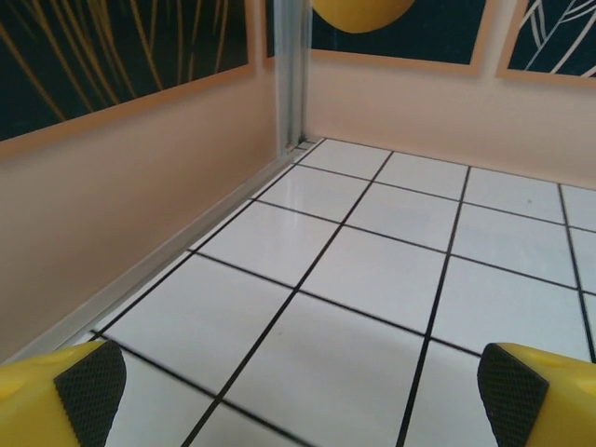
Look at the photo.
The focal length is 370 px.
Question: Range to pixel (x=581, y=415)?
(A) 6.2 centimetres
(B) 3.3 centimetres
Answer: (A) 6.2 centimetres

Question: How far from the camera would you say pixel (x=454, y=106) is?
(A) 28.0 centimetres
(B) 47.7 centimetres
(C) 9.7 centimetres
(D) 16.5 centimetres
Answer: (B) 47.7 centimetres

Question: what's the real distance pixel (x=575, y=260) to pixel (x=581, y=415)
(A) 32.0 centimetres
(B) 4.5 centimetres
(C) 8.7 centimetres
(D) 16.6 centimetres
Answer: (A) 32.0 centimetres

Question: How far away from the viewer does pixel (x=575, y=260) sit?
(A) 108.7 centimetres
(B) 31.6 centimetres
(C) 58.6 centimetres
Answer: (B) 31.6 centimetres

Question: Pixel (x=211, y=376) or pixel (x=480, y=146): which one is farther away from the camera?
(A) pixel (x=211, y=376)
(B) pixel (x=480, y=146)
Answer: (B) pixel (x=480, y=146)

